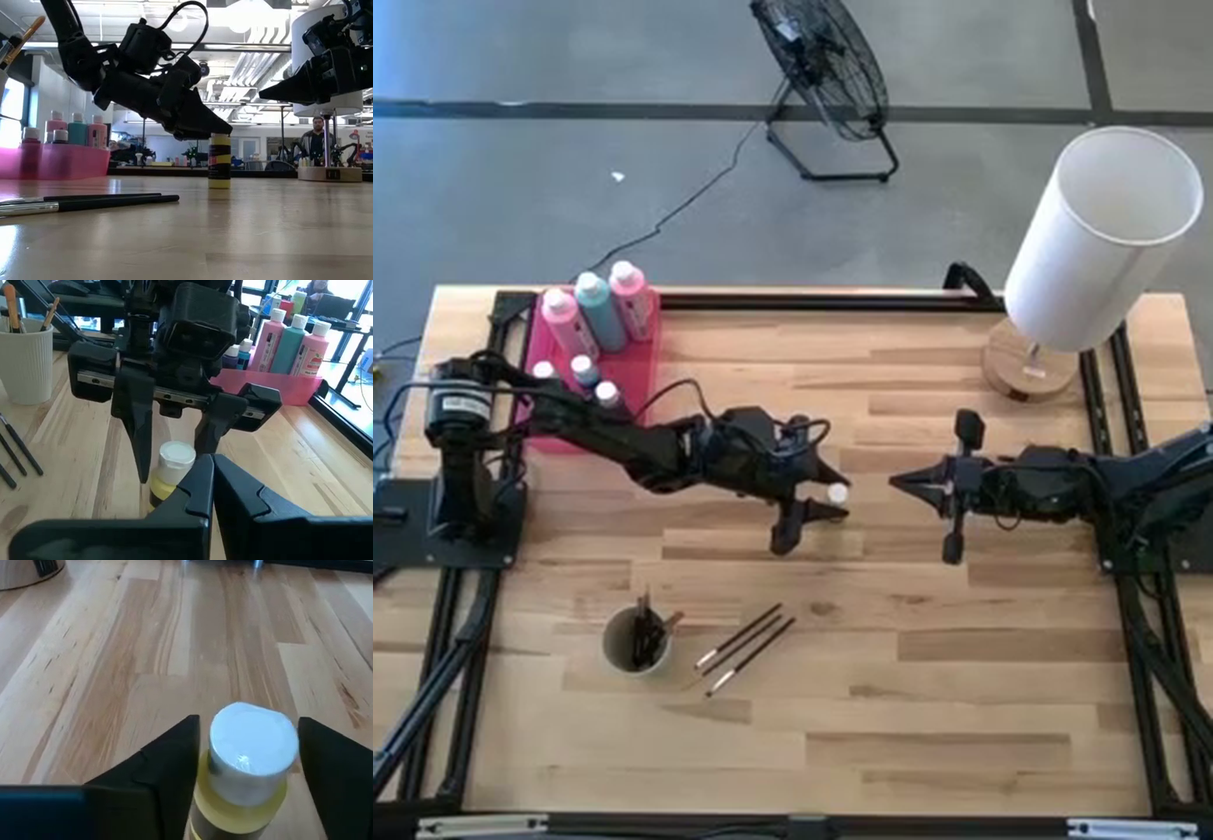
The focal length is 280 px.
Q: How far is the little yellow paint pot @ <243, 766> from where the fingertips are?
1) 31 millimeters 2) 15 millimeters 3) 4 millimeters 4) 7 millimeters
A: 1
